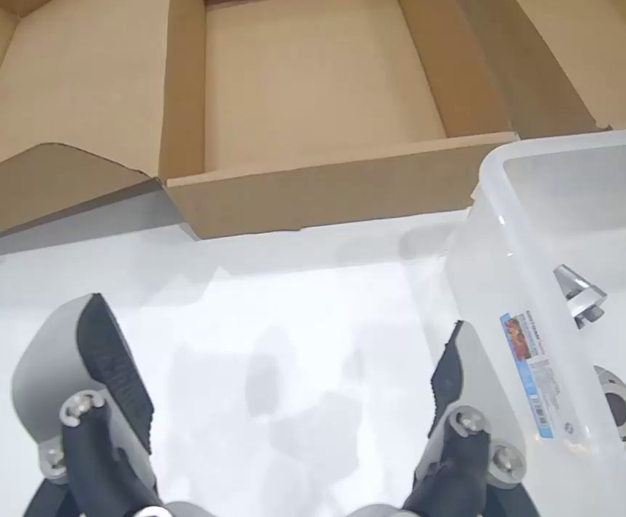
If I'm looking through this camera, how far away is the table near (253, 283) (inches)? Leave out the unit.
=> 9.9
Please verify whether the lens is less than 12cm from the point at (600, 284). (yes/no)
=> no
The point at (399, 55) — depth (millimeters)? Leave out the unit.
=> 357
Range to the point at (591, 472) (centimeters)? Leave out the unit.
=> 13.5
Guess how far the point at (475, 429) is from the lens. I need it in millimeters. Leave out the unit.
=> 83
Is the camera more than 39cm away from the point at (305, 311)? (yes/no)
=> no
